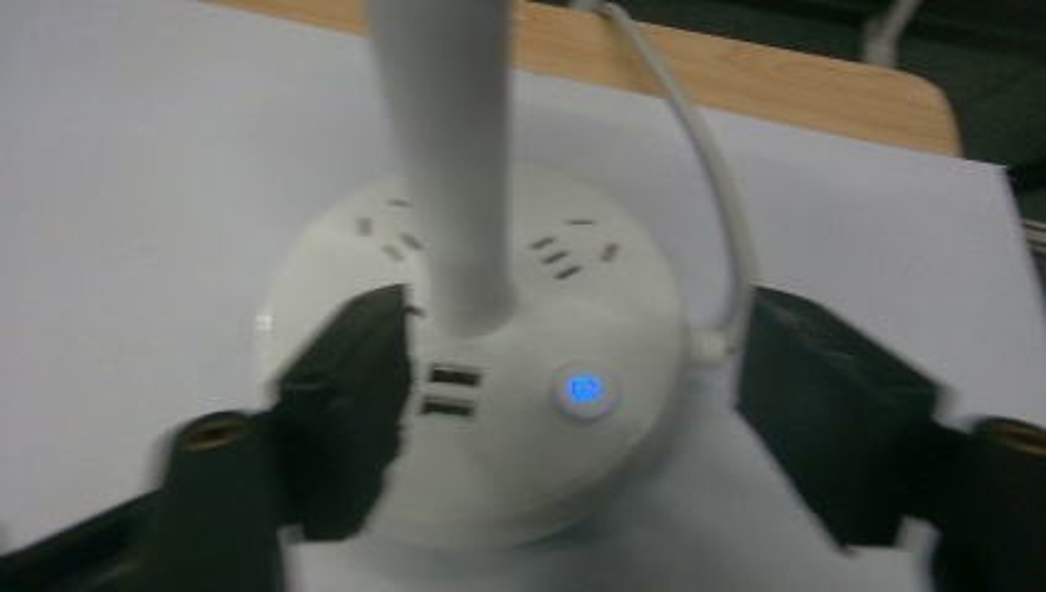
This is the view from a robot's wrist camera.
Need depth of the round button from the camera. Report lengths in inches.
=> 5.3 inches
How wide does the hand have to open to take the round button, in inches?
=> 0.6 inches
